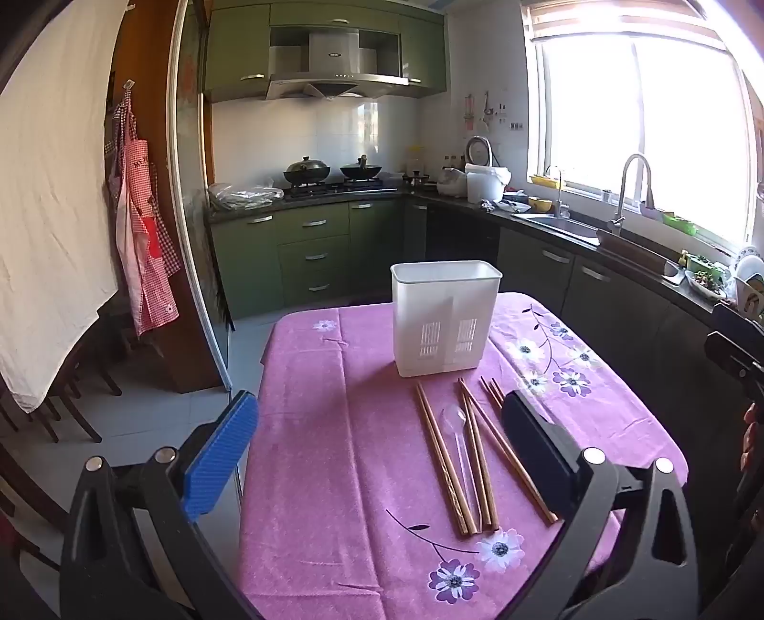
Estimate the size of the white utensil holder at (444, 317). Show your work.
Real span ~ 16.4 cm
Opposite edges: (445, 261), (449, 371)
Span in pixels = sqrt((449 - 445)**2 + (371 - 261)**2) = 110 px
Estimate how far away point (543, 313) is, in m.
0.58
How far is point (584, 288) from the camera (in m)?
0.85
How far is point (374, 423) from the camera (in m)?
0.36
